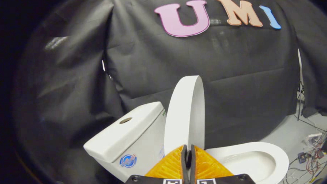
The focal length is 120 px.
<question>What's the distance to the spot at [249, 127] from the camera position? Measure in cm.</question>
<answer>66 cm</answer>
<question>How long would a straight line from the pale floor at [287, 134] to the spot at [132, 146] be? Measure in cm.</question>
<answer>117 cm</answer>
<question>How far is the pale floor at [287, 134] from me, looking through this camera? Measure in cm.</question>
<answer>51 cm</answer>
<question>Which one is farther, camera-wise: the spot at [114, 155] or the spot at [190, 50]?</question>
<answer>The spot at [190, 50]</answer>
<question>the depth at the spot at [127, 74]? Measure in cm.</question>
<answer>68 cm</answer>
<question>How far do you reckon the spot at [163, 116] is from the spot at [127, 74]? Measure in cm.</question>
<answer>39 cm</answer>
